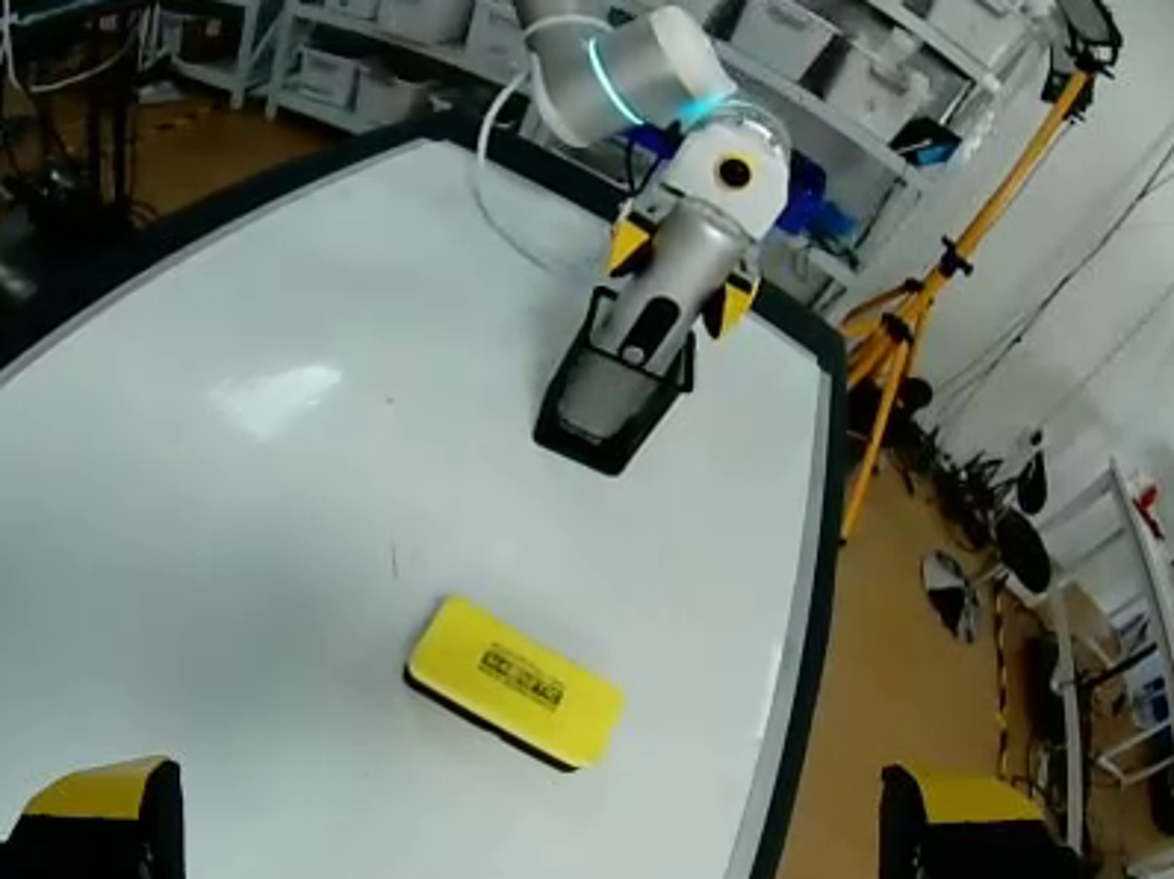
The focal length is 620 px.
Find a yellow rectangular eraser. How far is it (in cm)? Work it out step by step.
Pixel: (473, 665)
Edges: (424, 635), (606, 739)
Size in the image = sqrt((606 - 424)^2 + (739 - 635)^2) = 210 px
Actual size ≈ 10.7 cm
Depth = focal length * actual size / size in the image = 620 * 10.7 / 210 = 31.6 cm
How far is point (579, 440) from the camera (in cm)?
43.8
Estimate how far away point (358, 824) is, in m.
0.261
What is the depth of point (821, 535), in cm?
50.4
